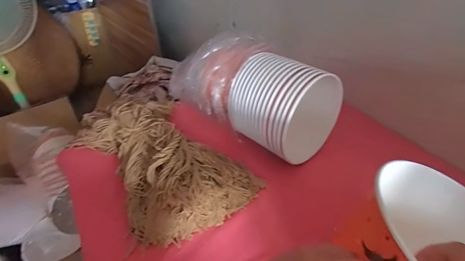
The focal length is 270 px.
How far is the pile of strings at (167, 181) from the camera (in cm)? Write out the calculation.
Edge pixels: (88, 113), (219, 225)
Actual size ≈ 30.9 cm
Size in the image = √((219 - 88)² + (225 - 113)²) = 172 px
Distance = focal length · actual size / size in the image = 270 · 30.9 / 172 = 48.5 cm
